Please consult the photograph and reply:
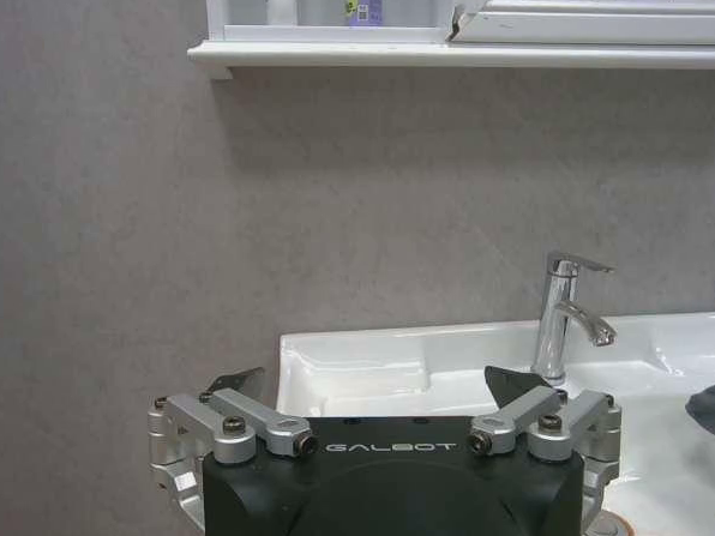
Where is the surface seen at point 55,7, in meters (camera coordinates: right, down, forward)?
(-0.380, -0.328, 0.585)

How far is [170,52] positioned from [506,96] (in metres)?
0.462

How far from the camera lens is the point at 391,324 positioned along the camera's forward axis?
0.727m

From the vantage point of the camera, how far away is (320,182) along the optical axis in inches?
26.30

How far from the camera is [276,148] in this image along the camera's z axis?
2.135ft

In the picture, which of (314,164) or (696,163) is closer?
(314,164)

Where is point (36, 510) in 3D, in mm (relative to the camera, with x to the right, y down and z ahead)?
(-505, 382, 732)

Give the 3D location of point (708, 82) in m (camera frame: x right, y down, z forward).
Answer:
(0.521, -0.277, 0.705)

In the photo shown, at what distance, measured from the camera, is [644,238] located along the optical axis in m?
0.749

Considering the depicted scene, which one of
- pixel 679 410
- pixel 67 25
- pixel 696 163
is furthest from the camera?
pixel 696 163

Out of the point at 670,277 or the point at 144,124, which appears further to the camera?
the point at 670,277

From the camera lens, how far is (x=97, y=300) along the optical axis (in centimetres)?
67.0

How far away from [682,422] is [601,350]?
0.457 feet

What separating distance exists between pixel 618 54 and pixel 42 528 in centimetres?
106.7

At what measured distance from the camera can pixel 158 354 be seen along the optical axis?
69.8 centimetres

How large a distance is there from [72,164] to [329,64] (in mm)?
374

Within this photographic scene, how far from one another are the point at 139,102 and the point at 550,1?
0.524 metres

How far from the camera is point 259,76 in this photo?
2.059 feet

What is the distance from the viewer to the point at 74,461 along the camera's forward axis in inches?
28.37

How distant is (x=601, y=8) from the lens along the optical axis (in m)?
0.552

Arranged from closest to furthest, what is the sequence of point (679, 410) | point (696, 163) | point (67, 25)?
point (67, 25), point (679, 410), point (696, 163)

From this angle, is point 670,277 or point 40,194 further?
point 670,277

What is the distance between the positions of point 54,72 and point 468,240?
607mm
